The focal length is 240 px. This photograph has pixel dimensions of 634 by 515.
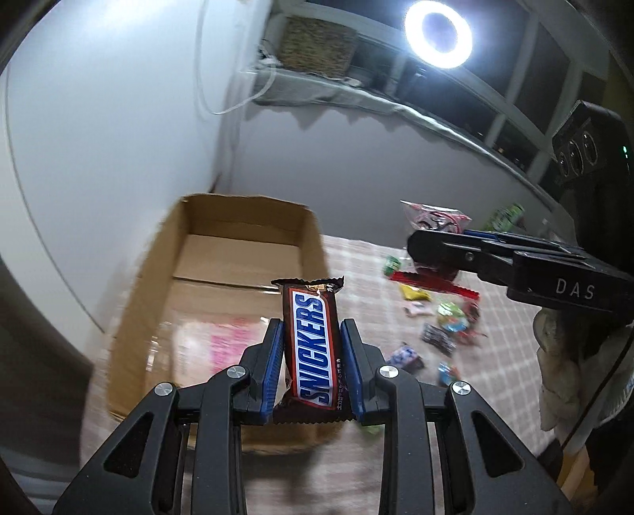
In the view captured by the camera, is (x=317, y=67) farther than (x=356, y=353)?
Yes

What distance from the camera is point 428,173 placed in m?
0.716

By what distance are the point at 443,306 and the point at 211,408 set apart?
0.339 meters

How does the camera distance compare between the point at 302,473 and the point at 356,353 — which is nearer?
the point at 356,353

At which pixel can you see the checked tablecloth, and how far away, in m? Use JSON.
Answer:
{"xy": [356, 262], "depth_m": 0.341}

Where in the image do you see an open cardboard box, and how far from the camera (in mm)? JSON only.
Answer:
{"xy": [206, 277], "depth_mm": 255}

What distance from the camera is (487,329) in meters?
0.313

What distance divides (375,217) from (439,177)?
27.8 centimetres

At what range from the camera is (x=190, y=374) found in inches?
5.80

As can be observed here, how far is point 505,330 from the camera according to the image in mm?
322

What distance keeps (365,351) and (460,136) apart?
2.745 feet

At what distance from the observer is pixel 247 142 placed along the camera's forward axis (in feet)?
2.067

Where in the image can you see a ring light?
(438, 34)

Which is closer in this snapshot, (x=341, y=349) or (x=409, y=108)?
(x=341, y=349)

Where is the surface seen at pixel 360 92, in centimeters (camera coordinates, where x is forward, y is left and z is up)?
(54.1, -13.2, 46.9)

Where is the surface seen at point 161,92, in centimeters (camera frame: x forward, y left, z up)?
(21.0, 19.4, 22.0)

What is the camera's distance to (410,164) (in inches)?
27.40

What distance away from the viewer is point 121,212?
20.9 centimetres

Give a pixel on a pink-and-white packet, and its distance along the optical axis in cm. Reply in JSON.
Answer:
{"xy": [222, 345], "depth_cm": 17.0}

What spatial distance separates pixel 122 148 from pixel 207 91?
28.5 cm

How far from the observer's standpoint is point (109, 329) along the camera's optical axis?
18.4 centimetres
